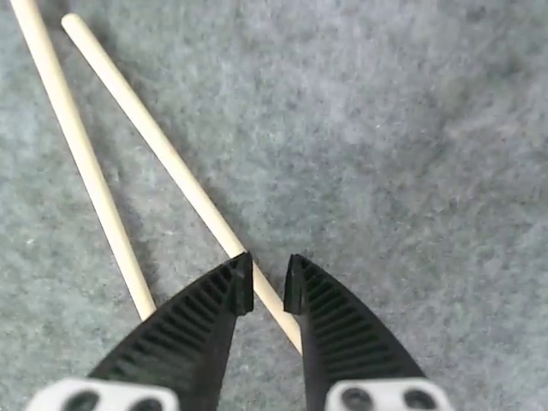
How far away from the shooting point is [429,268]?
13.8 centimetres

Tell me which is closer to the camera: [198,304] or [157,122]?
[198,304]

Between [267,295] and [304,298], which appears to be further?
[267,295]

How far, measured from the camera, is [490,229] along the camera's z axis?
0.442 feet

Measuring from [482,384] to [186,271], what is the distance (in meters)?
0.12

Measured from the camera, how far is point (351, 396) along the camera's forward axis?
7.5 cm

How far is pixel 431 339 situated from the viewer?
0.15 meters

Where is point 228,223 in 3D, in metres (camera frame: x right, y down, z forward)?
(-0.018, 0.006, 0.130)

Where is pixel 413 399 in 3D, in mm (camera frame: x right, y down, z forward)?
(25, 37, 75)

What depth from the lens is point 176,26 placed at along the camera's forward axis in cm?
11.4

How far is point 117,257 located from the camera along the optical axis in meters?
0.13

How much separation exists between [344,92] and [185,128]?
0.168 feet

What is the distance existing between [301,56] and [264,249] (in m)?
0.06

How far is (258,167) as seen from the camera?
12.6 centimetres

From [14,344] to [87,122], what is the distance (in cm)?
8.6

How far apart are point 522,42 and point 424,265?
7.8 centimetres

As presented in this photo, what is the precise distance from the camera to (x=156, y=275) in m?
0.13

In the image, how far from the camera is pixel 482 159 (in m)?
0.13

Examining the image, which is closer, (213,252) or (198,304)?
(198,304)

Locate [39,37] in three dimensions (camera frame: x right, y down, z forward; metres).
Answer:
(-0.068, -0.047, 0.108)

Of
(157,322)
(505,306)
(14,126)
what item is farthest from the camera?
(505,306)

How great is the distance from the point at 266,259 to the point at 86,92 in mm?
77

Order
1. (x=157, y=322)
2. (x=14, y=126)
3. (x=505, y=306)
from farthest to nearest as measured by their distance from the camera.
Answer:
(x=505, y=306) → (x=14, y=126) → (x=157, y=322)
